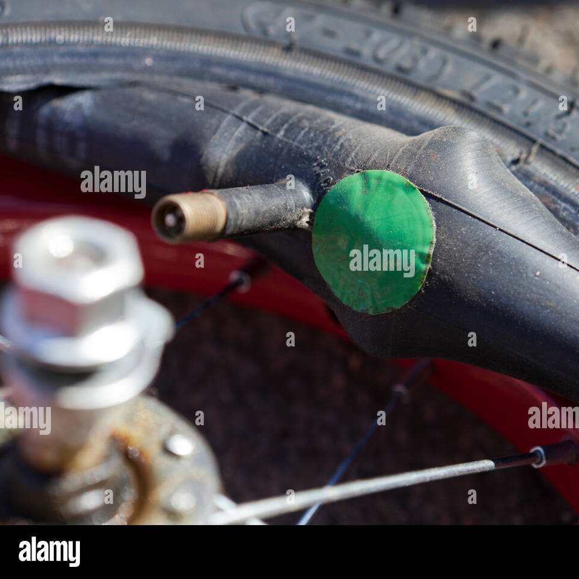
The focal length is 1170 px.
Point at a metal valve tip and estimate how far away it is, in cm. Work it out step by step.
Location: (188, 217)
Opposite edges: (152, 220), (225, 214)
Size in pixels = sqrt((225 - 152)**2 + (220 - 214)**2) = 73 px
True size ~ 1.2 cm
Depth = focal length * true size / size in pixels = 1170 * 1.2 / 73 = 19.2 cm
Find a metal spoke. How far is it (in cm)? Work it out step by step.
Location: (392, 481)
Opposite edges: (213, 516), (575, 450)
Size in pixels = sqrt((575 - 213)**2 + (516 - 450)**2) = 368 px
True size ~ 6.5 cm
Depth = focal length * true size / size in pixels = 1170 * 6.5 / 368 = 20.7 cm
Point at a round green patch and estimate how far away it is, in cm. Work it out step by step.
Location: (373, 241)
Opposite edges: (373, 172), (374, 314)
Size in pixels = sqrt((374 - 373)**2 + (314 - 172)**2) = 142 px
True size ~ 2.6 cm
Depth = focal length * true size / size in pixels = 1170 * 2.6 / 142 = 21.4 cm
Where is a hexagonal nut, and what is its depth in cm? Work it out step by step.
Location: (74, 289)
Opposite edges: (39, 357), (108, 223)
Size in pixels = sqrt((108 - 39)**2 + (357 - 223)**2) = 151 px
True size ~ 1.8 cm
Depth = focal length * true size / size in pixels = 1170 * 1.8 / 151 = 13.9 cm
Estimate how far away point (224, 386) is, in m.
0.307
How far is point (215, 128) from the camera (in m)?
0.238
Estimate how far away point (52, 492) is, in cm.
17.1
